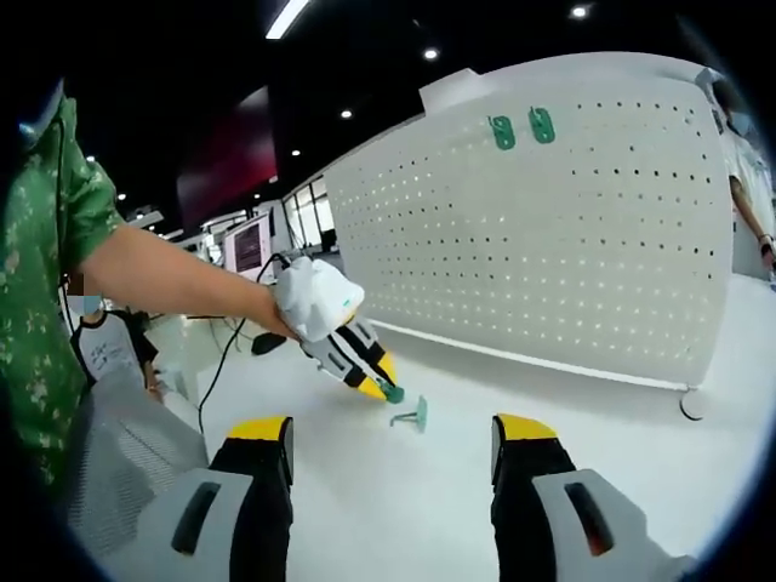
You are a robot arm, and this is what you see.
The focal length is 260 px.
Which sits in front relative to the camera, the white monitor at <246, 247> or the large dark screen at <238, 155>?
The nearer to the camera, of the white monitor at <246, 247> and the large dark screen at <238, 155>, is the large dark screen.
